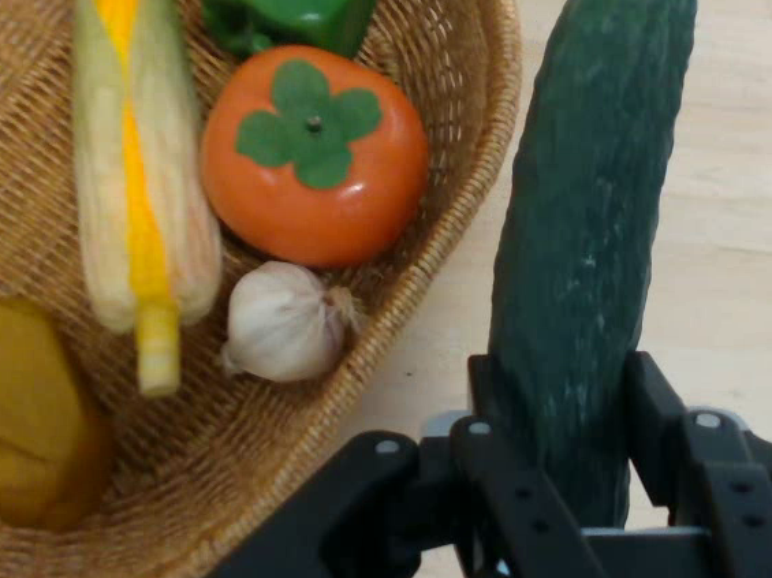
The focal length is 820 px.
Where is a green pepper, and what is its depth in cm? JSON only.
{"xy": [293, 6], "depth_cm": 33.1}
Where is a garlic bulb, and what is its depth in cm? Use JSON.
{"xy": [279, 321], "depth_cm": 31.1}
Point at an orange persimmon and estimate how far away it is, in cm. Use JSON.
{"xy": [312, 157], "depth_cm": 30.8}
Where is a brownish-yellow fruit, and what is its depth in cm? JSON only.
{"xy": [32, 416], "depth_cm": 30.9}
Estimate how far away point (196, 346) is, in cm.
35.6
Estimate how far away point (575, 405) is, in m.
0.176
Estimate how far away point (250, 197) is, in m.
0.310
